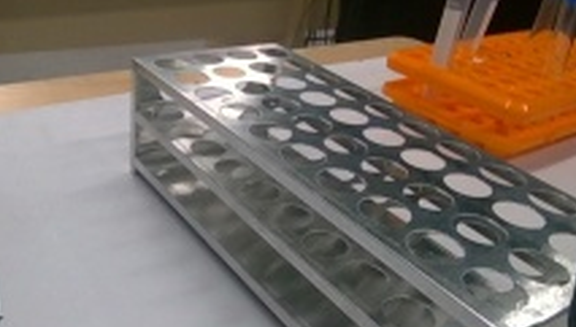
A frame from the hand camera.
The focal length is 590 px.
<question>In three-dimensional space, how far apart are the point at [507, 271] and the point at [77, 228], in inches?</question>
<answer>~8.2 in</answer>
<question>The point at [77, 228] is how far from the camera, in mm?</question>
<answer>Its depth is about 298 mm.</answer>
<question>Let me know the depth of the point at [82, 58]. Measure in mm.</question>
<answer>Somewhere near 1747 mm.</answer>
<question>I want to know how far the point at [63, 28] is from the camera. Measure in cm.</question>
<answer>Somewhere near 157.9 cm.</answer>
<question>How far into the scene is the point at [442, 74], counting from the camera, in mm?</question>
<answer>Maybe 464 mm.</answer>
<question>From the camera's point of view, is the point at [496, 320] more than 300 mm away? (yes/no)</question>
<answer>no</answer>
